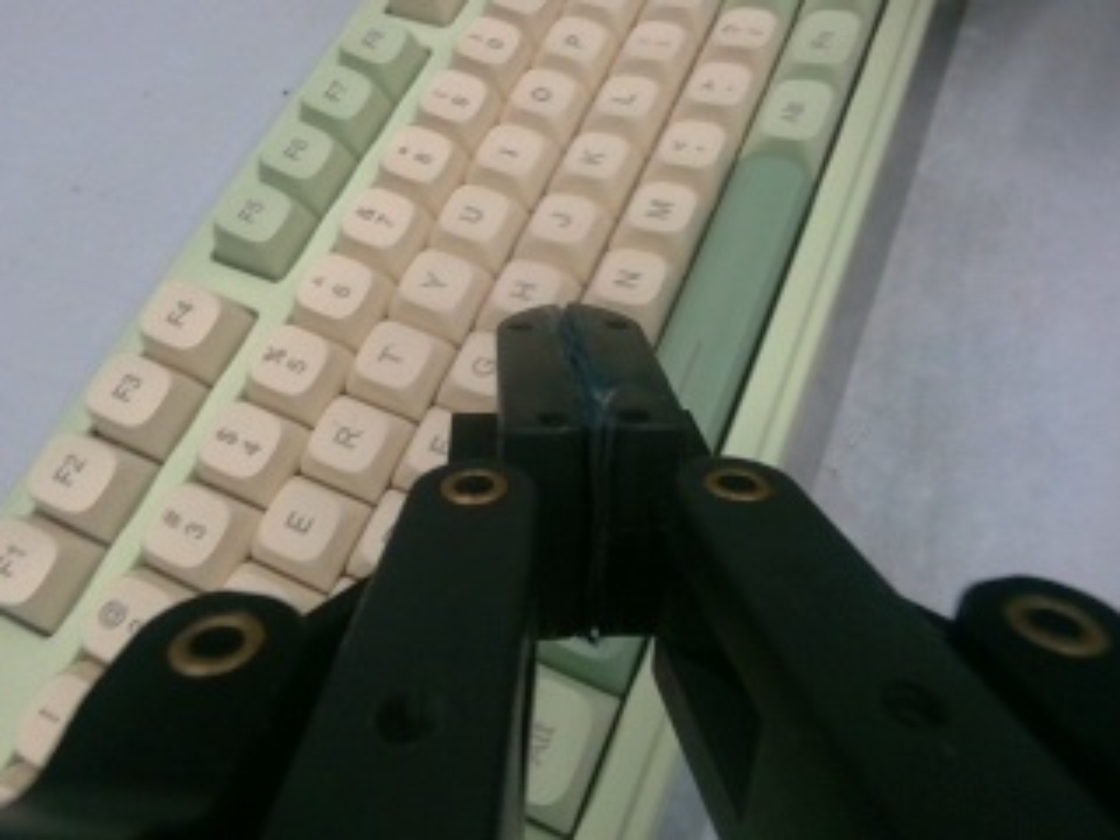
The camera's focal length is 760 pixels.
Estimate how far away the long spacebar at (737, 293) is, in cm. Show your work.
Physical size ≈ 1.7 cm
Endpoints: (690, 276), (769, 306)
Apparent size = √((769 − 690)² + (306 − 276)²) = 85 px
Distance = focal length × physical size ÷ apparent size = 760 × 1.7 ÷ 85 = 15.2 cm
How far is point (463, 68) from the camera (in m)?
0.185
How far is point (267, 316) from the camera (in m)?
0.166
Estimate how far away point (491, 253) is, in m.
0.165
